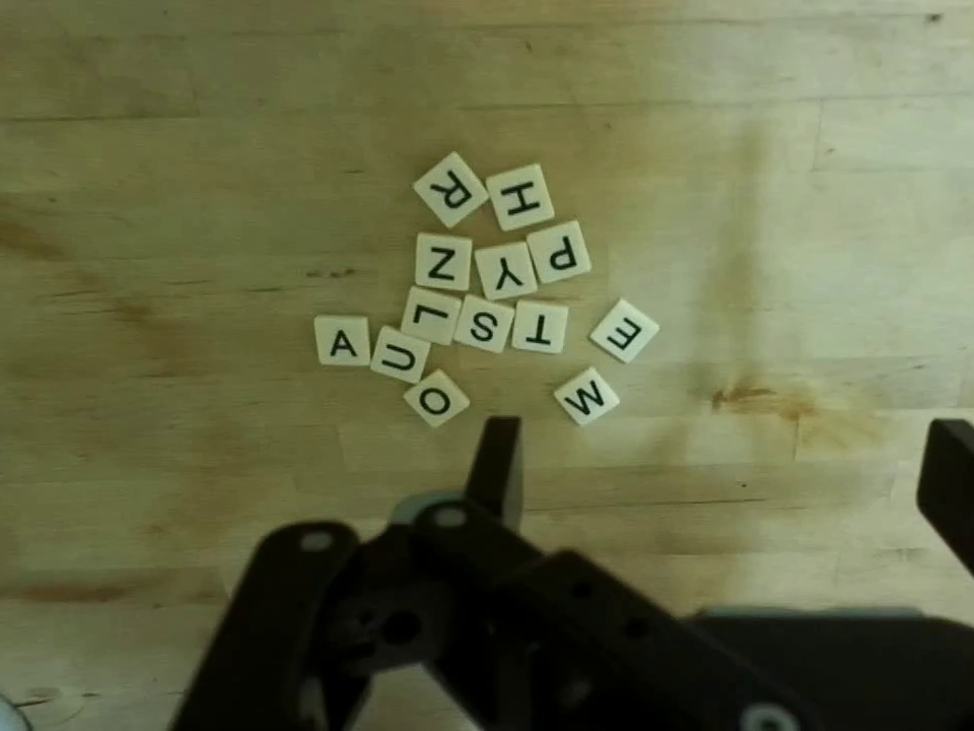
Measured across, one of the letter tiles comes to 18 mm.
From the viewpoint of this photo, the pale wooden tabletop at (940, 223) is 255 mm away.
